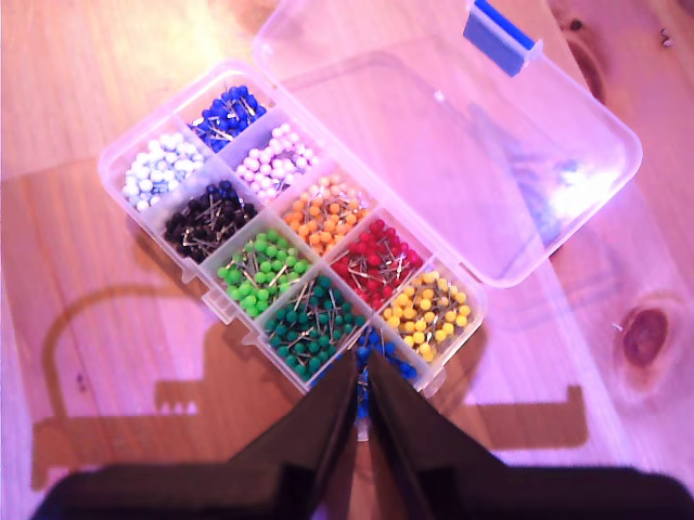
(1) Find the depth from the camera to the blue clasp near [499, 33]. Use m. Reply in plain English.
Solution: From the lens, the blue clasp near [499, 33] is about 0.162 meters away.
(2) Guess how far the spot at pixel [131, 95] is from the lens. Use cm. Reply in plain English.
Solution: The z-distance from the camera to the spot at pixel [131, 95] is 18.6 centimeters.
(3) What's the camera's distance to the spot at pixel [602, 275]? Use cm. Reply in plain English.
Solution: The camera is separated from the spot at pixel [602, 275] by 18.3 centimeters.
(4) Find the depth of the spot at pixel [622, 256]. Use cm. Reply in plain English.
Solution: Measured from the camera, the spot at pixel [622, 256] is 18.6 centimeters away.
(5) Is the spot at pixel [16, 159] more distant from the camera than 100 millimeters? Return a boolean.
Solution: True
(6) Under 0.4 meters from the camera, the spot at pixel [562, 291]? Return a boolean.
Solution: True
